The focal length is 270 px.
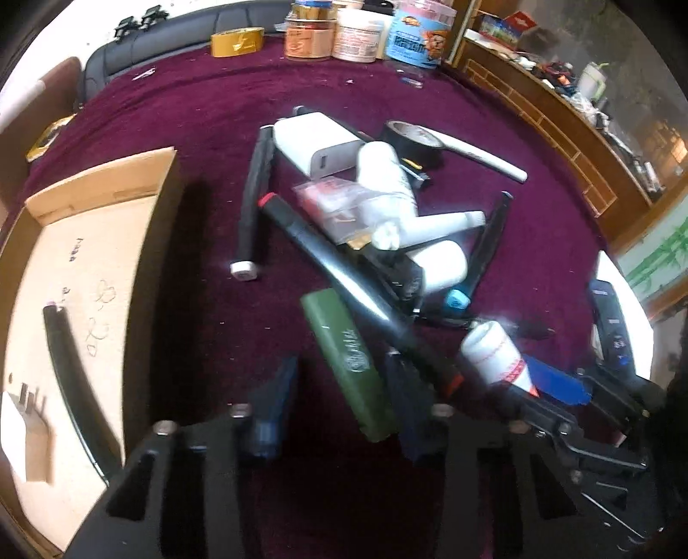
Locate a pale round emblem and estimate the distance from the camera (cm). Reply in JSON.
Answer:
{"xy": [348, 360], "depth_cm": 11.9}

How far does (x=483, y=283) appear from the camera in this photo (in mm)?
165

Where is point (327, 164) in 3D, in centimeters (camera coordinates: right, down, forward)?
(-1.0, -8.8, 17.4)

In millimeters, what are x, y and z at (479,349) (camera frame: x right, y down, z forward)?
(72, 32, 122)

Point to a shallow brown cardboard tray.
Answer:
(102,180)

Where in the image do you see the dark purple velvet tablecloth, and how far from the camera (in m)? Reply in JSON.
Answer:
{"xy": [206, 129], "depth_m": 0.200}

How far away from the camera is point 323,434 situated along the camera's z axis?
0.112 metres

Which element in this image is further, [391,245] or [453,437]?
[391,245]

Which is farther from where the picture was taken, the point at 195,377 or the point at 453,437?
the point at 195,377

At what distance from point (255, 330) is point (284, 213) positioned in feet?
0.215

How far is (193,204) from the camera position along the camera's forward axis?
0.158 meters

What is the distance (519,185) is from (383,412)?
0.941 ft

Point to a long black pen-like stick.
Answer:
(69,366)

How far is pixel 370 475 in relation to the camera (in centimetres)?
10.5

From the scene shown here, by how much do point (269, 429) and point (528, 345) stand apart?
0.173 meters

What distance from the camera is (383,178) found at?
0.497ft

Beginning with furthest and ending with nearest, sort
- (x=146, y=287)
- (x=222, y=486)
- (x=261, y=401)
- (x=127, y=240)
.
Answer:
(x=127, y=240) → (x=146, y=287) → (x=261, y=401) → (x=222, y=486)

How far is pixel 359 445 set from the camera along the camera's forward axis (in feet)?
0.365

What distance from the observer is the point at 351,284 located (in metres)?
0.127

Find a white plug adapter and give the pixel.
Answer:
(22, 425)

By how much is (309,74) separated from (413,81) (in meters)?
0.169

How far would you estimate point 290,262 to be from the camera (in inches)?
5.87
